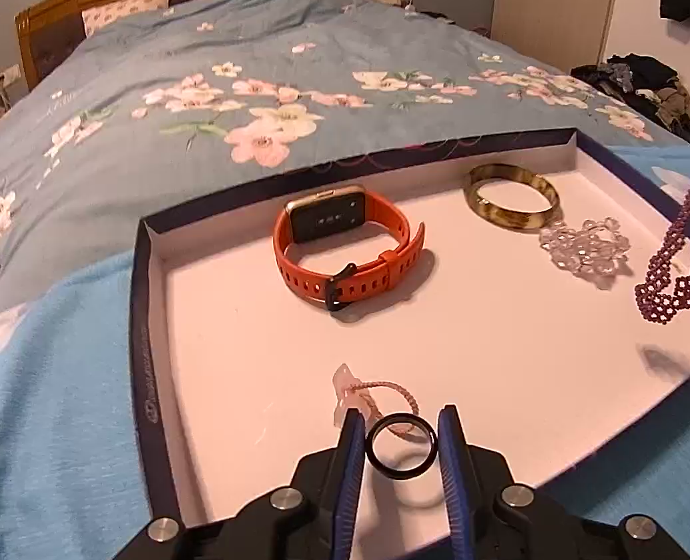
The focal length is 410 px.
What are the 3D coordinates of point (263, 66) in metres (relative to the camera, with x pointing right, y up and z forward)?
(-0.179, 0.439, 0.755)

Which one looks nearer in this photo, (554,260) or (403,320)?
(403,320)

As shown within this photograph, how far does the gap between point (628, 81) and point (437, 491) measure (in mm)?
1691

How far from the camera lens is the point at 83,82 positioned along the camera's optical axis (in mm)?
967

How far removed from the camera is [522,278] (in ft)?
0.625

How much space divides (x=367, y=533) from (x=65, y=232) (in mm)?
397

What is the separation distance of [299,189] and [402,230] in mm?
62

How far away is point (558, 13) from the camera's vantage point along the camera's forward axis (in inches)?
62.67

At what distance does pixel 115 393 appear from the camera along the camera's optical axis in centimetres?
15.8

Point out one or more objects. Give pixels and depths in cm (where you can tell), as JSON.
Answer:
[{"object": "black ring", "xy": [401, 447]}, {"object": "clear bracelet", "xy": [584, 249]}, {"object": "shallow tray", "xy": [145, 312], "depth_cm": 16.1}, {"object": "purple beaded necklace", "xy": [684, 258]}]

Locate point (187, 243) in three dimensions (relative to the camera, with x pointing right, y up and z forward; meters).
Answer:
(-0.085, 0.021, 0.210)

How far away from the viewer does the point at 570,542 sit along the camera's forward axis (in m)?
0.055

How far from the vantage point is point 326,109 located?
512 millimetres

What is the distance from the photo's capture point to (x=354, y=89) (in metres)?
0.682

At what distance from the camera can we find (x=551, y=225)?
0.219 m

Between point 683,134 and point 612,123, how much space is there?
948mm

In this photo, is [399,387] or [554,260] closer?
[399,387]

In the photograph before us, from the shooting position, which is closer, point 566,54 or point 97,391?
point 97,391
